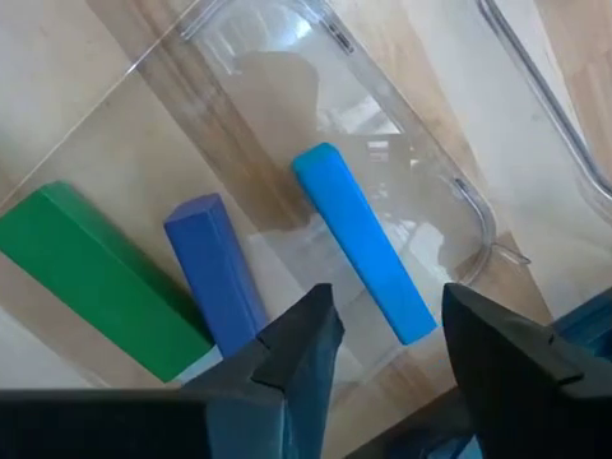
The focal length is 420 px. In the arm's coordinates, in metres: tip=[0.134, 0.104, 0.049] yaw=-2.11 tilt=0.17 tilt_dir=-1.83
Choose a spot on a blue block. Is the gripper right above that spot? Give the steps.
Blue block: at (328, 182)
Going straight down, the gripper lands at: (373, 258)
Error right in the picture ≈ -0.015 m
Error up in the picture ≈ 0.026 m
Picture right, in the arm's axes = (cos(yaw), sin(yaw)) = (cos(-2.11), sin(-2.11)) = (-0.513, -0.858)
Picture up, in the arm's axes = (-sin(yaw), cos(yaw)) = (0.858, -0.513)
Move = error right * picture right + error up * picture up = -0.015 * (-0.513, -0.858) + 0.026 * (0.858, -0.513) = (0.030, 0.000) m
Goal = tip + move = (0.134, 0.104) + (0.030, 0.000) = (0.164, 0.104) m
Distance to move = sqrt(0.030^2 + 0.000^2) = 0.030 m
Lined up (within 0.02 m)? 0.030 >= 0.02, so no
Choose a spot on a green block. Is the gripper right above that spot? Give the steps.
Green block: at (56, 236)
Going straight down, the gripper lands at: (373, 258)
Error right in the picture ≈ -0.098 m
Error up in the picture ≈ 0.011 m
Picture right, in the arm's axes = (cos(yaw), sin(yaw)) = (cos(-2.11), sin(-2.11)) = (-0.513, -0.858)
Picture up, in the arm's axes = (-sin(yaw), cos(yaw)) = (0.858, -0.513)
Move = error right * picture right + error up * picture up = -0.098 * (-0.513, -0.858) + 0.011 * (0.858, -0.513) = (0.060, 0.078) m
Goal = tip + move = (0.134, 0.104) + (0.060, 0.078) = (0.194, 0.182) m
Distance to move = sqrt(0.060^2 + 0.078^2) = 0.098 m
Lined up (within 0.02 m)? 0.098 >= 0.02, so no
